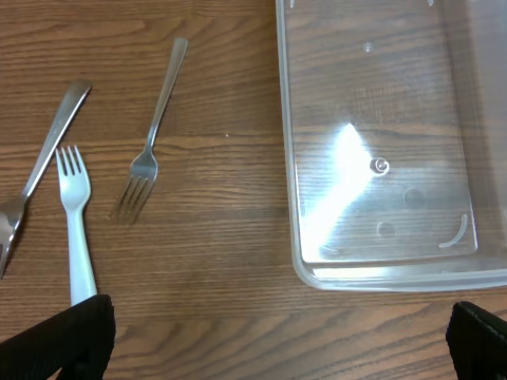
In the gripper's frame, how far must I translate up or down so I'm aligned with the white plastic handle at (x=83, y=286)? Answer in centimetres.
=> 12.0 down
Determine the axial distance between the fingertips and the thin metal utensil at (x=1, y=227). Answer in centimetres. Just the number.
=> 16.7
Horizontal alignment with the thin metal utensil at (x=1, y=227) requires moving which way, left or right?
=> left
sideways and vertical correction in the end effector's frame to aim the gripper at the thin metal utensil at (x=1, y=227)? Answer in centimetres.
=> 23.1 to the left, 7.8 down
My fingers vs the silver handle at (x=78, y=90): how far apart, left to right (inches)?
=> 7.4 to the left
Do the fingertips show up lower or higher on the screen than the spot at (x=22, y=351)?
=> higher
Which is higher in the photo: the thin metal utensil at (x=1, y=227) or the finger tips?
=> the thin metal utensil at (x=1, y=227)
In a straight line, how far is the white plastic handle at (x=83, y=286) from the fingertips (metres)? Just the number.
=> 0.247
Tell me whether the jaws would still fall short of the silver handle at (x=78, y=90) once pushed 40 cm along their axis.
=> no
